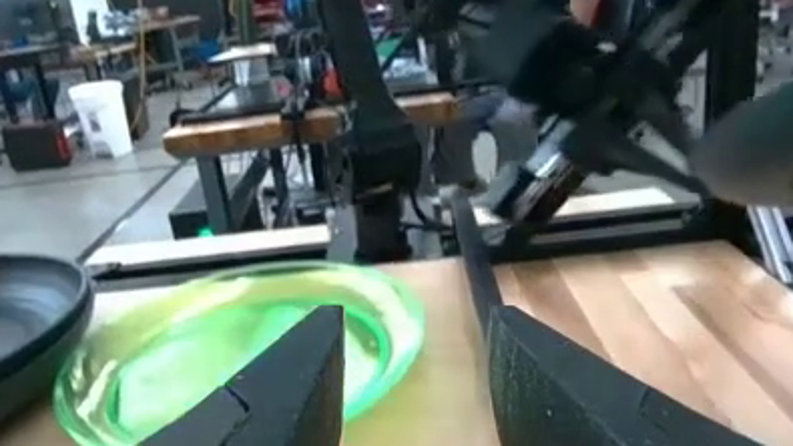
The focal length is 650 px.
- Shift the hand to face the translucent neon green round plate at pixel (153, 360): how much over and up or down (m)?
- 0.112 m left / 0.112 m down
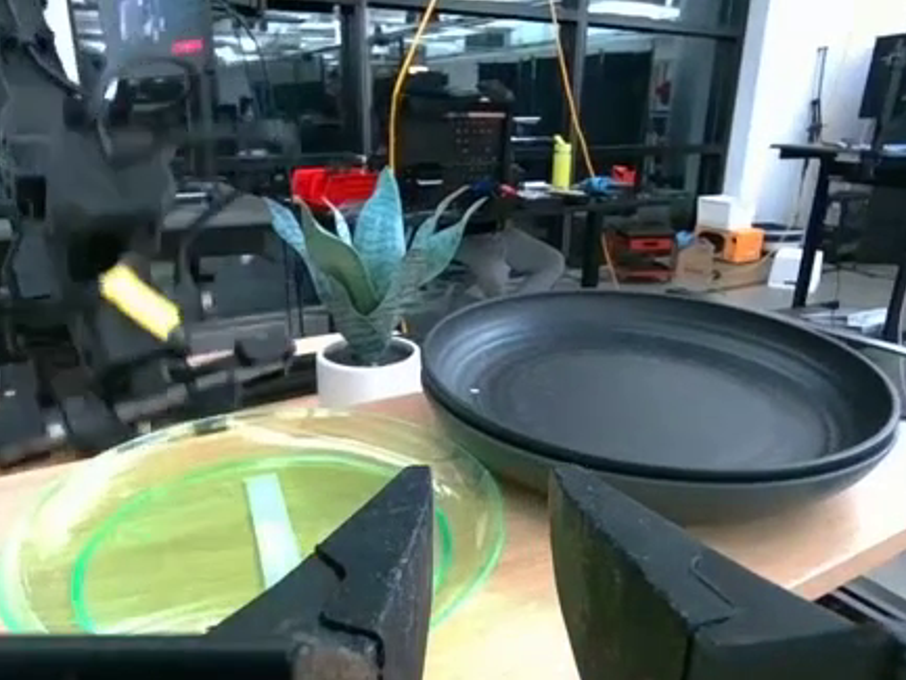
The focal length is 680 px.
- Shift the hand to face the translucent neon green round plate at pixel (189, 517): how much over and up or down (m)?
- 0.100 m left / 0.081 m down
